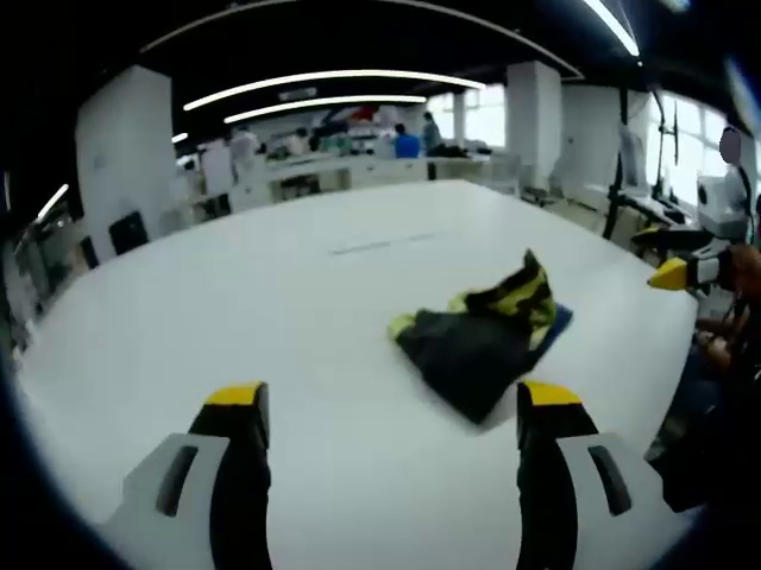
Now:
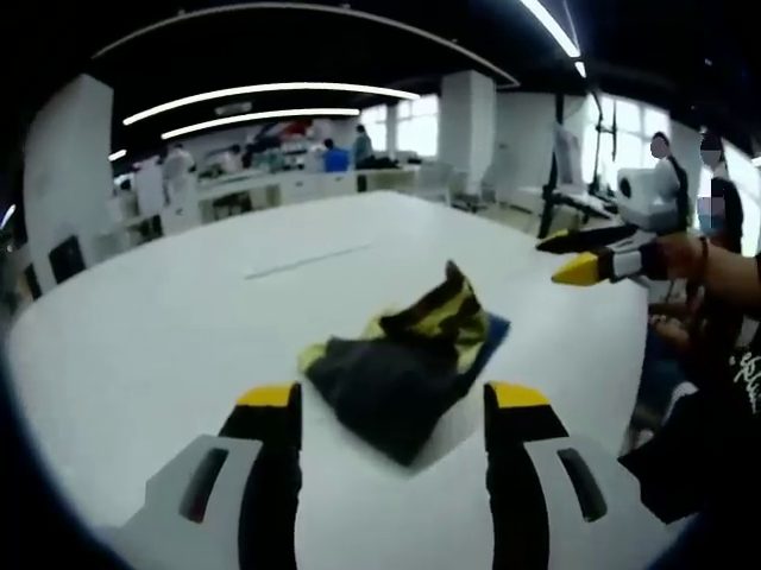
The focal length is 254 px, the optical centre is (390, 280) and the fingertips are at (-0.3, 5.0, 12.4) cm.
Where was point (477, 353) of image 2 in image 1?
[545, 334]
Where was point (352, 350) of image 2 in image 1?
[439, 322]
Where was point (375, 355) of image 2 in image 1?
[460, 326]
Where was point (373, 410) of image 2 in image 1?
[454, 374]
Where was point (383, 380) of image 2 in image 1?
[465, 349]
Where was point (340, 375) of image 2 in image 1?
[428, 342]
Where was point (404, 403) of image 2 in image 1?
[484, 368]
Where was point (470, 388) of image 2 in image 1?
[534, 366]
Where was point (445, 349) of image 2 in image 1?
[522, 325]
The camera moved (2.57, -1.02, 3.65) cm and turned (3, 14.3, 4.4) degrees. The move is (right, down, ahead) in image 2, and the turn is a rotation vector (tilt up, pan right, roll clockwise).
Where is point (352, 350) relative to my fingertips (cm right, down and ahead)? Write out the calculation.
Same point in image 1: (439, 322)
Lens distortion: too large to triangulate
Depth ≈ 23.8 cm
Right of the camera ≈ -3.7 cm
Down from the camera ≈ 6.9 cm
Offset = (right, down, depth) - fingertips = (-3.7, 6.9, 23.8) - (-0.3, 5.0, 12.4) = (-3.4, 1.9, 11.4) cm
Would closing now pinch that exact spot? no
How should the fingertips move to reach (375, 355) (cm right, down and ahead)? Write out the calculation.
Same point in image 1: (460, 326)
Lens distortion: too large to triangulate
Depth ≈ 22.3 cm
Right of the camera ≈ -1.4 cm
Down from the camera ≈ 6.9 cm
Offset = (right, down, depth) - fingertips = (-1.4, 6.9, 22.3) - (-0.3, 5.0, 12.4) = (-1.1, 1.9, 9.9) cm
Would closing now pinch that exact spot? no
